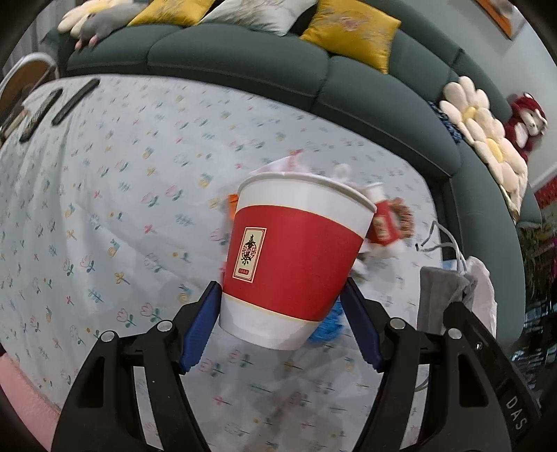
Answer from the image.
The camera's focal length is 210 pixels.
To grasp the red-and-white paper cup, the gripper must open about 6.4 centimeters.
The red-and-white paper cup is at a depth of 9.8 centimeters.
